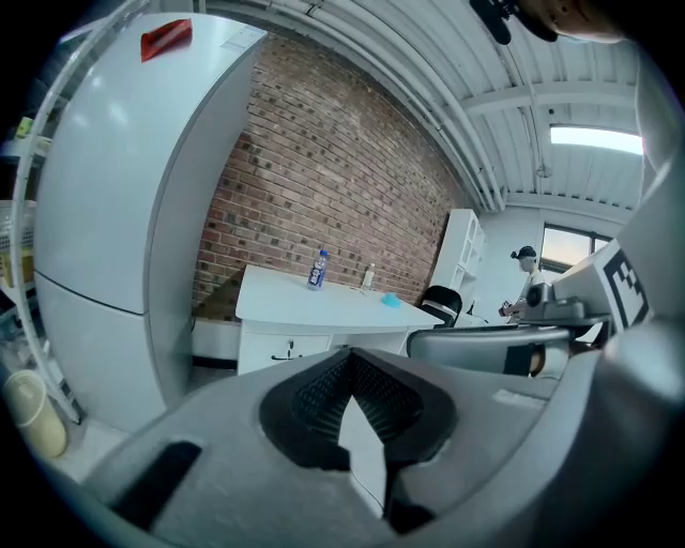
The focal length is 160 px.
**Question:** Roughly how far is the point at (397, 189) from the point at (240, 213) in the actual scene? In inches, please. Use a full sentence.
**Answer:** A straight line from the point at (397, 189) to the point at (240, 213) would be 46.4 inches long.

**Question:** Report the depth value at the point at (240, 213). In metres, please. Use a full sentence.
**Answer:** From where the picture was taken, the point at (240, 213) is about 0.740 metres away.

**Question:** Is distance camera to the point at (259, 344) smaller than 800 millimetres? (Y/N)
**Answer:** Y

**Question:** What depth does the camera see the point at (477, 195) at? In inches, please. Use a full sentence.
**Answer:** The point at (477, 195) has a depth from the camera of 78.8 inches.

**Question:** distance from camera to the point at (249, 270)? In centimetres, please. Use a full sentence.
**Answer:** The distance from the camera to the point at (249, 270) is 72.9 centimetres.

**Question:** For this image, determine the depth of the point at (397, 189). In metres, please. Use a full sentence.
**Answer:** In camera coordinates, the point at (397, 189) has a depth of 1.251 metres.

